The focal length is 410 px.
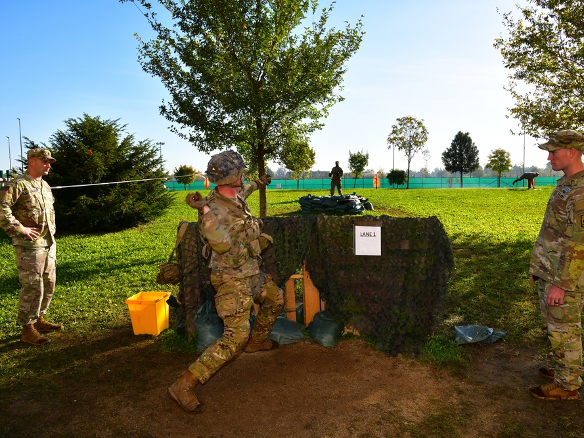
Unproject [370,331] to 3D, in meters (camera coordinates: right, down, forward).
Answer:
(0.94, 1.34, 4.83)

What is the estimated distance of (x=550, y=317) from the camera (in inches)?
144

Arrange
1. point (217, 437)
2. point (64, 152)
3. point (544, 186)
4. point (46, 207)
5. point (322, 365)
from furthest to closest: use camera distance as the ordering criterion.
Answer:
point (544, 186) → point (64, 152) → point (46, 207) → point (322, 365) → point (217, 437)

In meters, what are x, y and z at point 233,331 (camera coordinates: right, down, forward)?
(-0.54, 1.05, 3.83)

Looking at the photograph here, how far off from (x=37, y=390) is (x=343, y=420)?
3.00 metres

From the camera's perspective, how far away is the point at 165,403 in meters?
3.80

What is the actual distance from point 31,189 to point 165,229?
8537 millimetres

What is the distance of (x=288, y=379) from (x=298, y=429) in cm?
79

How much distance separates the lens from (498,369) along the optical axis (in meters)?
4.19

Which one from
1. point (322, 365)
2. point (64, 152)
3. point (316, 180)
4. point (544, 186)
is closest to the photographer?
point (322, 365)

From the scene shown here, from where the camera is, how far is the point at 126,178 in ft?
45.8

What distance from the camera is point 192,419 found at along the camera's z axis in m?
3.53

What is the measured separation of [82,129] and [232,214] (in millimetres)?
11894

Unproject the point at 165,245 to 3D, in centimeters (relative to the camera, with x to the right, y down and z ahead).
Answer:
(-344, 71, 1121)

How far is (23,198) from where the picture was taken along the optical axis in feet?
16.9

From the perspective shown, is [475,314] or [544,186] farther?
[544,186]

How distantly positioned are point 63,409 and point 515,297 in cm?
604

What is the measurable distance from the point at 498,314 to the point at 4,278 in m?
9.11

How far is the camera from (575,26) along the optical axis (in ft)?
38.3

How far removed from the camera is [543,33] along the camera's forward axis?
39.9ft

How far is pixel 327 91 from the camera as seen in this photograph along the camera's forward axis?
985 cm

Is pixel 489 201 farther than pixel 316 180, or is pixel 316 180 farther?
pixel 316 180

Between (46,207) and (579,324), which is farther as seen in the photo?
(46,207)
